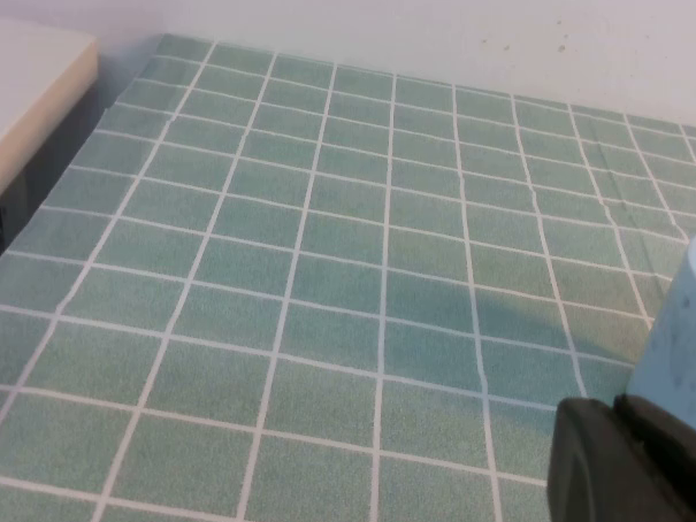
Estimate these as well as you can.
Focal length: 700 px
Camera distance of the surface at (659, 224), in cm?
43.8 cm

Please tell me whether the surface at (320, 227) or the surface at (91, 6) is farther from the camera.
the surface at (91, 6)

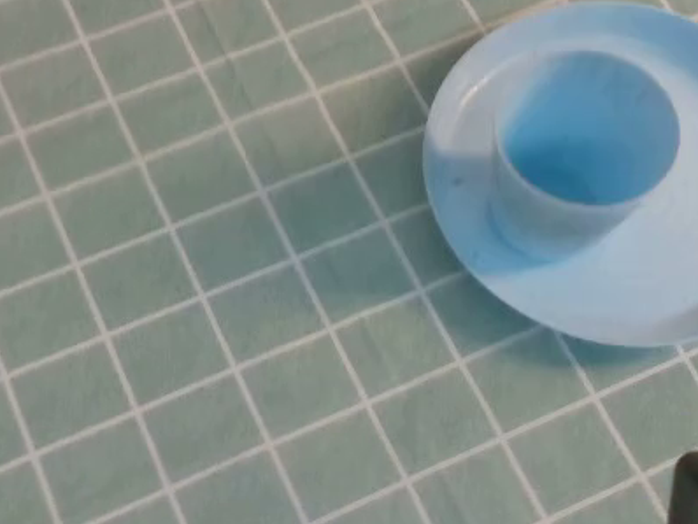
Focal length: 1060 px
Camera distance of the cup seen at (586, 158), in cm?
49.9 cm

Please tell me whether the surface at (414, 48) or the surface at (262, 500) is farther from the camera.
the surface at (414, 48)

